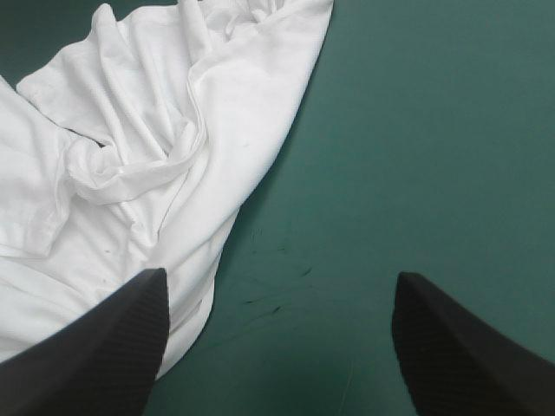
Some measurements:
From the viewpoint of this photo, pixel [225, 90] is 13 in away.
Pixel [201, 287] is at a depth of 11 in.
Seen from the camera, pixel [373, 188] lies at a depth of 13 in.
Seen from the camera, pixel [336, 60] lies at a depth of 14 in.
